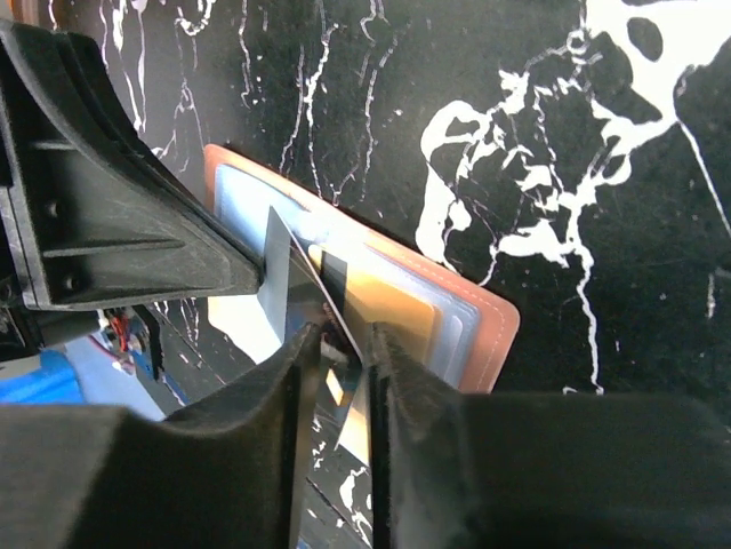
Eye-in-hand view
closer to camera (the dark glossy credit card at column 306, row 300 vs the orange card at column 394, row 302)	The orange card
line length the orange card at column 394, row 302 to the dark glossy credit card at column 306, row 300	4.4 centimeters
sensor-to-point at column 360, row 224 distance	15.7 centimeters
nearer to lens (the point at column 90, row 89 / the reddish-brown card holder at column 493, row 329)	The reddish-brown card holder at column 493, row 329
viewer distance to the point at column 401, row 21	12.4 centimeters
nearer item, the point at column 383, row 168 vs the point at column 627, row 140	The point at column 627, row 140
